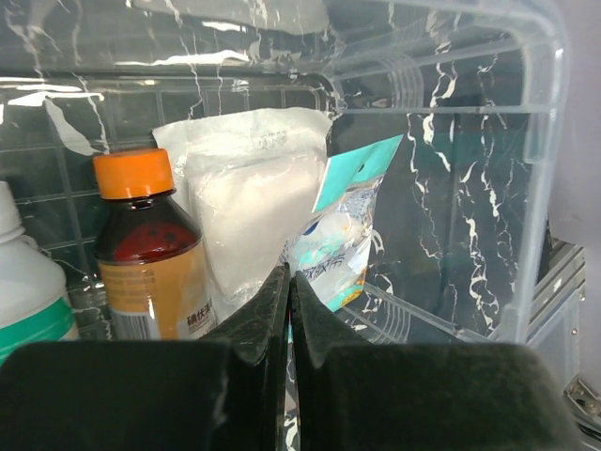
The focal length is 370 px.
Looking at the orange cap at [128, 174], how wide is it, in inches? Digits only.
0.7

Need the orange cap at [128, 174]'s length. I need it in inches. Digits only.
1.1

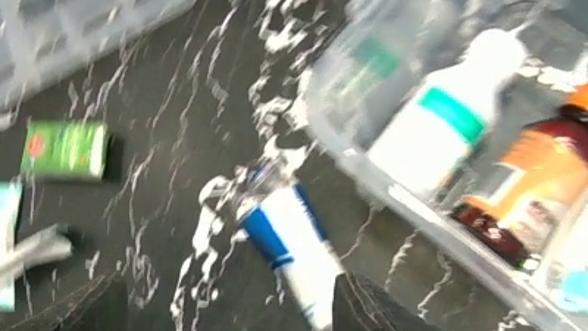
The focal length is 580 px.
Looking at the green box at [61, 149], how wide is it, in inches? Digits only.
1.5

